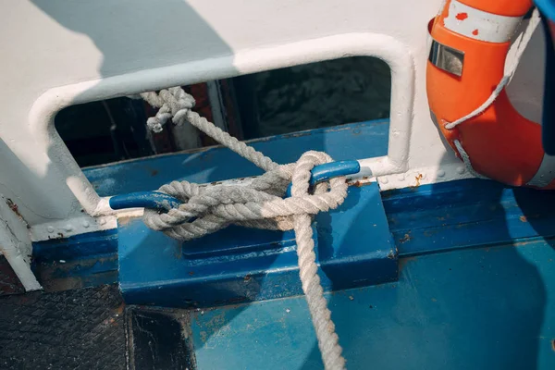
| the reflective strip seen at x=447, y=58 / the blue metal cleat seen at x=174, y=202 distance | 0.497m |
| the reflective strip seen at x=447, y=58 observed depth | 1.100m |
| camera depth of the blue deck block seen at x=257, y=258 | 1.242m |
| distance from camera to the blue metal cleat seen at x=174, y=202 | 1.200m |
